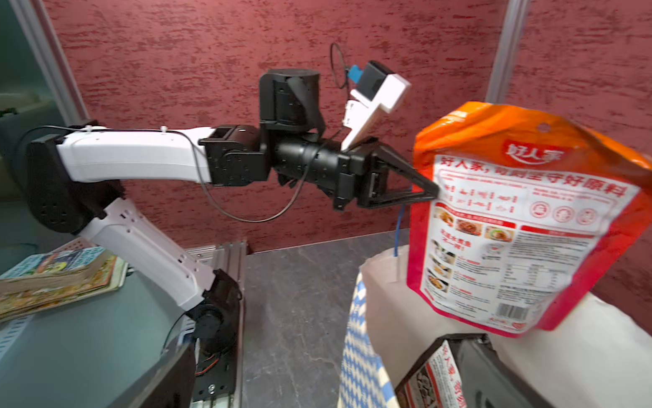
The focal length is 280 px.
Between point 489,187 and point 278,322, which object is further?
point 278,322

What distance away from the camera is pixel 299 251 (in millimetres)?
795

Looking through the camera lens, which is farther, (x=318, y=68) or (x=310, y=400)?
(x=318, y=68)

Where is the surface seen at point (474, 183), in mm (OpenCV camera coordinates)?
(146, -19, 279)

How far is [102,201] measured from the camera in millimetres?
384

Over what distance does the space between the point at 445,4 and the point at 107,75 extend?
75.4 centimetres

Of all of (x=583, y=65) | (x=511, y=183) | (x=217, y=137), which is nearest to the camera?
(x=511, y=183)

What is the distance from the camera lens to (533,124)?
0.230 m

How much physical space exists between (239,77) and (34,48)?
0.362 m

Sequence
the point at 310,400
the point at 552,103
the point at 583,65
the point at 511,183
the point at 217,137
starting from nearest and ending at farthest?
the point at 511,183 → the point at 217,137 → the point at 310,400 → the point at 583,65 → the point at 552,103

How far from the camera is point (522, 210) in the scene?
26.5 centimetres

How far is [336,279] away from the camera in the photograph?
70.6 centimetres

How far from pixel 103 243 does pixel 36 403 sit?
331 mm

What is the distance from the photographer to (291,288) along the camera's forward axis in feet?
2.245

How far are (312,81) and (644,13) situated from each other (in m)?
0.588

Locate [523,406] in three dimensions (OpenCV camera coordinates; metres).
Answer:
(0.047, 0.045, 0.068)

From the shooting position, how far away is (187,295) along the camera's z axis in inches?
17.72

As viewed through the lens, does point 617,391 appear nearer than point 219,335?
Yes

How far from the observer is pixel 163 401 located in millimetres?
78

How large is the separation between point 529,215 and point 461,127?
0.099 meters

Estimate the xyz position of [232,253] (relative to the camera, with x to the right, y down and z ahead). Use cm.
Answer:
(-26.6, 13.0, 79.1)

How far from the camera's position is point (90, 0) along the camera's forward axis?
511mm

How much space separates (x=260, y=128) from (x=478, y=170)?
0.243 meters
